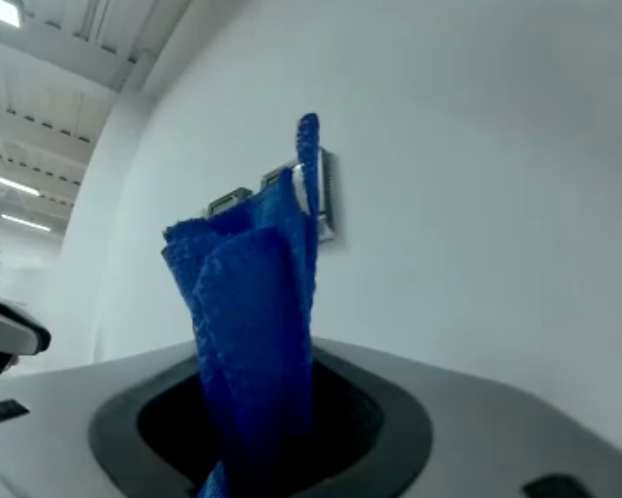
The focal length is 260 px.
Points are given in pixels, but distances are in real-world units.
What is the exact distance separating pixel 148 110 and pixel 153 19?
715 millimetres

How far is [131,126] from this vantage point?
1.300m

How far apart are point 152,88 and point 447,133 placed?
6.350 feet

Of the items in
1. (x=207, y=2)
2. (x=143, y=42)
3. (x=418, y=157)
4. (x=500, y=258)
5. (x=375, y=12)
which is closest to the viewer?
(x=500, y=258)

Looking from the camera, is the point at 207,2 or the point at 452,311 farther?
the point at 207,2

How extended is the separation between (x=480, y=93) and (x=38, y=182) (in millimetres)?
4909

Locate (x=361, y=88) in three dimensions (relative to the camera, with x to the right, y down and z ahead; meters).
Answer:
(0.051, -0.149, 0.216)

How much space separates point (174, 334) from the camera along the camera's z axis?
398 mm

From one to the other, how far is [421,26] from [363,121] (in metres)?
0.107

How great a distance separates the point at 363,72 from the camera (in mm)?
217

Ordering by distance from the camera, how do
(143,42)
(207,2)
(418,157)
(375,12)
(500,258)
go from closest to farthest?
(500,258) → (418,157) → (375,12) → (207,2) → (143,42)

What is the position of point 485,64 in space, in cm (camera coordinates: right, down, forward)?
(12.6, -12.2, 13.7)

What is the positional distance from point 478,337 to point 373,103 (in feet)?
0.628

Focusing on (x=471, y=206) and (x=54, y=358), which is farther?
(x=54, y=358)

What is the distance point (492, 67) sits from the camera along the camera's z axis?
13.4 cm

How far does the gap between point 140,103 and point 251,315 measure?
1.939 meters

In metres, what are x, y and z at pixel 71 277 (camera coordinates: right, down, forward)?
(-1.286, 0.203, 1.080)

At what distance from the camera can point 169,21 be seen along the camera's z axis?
3.992ft

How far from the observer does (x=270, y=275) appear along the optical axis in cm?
7.4

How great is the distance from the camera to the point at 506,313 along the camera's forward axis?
11.9cm

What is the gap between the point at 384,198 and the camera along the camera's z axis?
183 mm

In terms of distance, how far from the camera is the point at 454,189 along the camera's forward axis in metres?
0.149

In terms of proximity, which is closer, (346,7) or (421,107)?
(421,107)
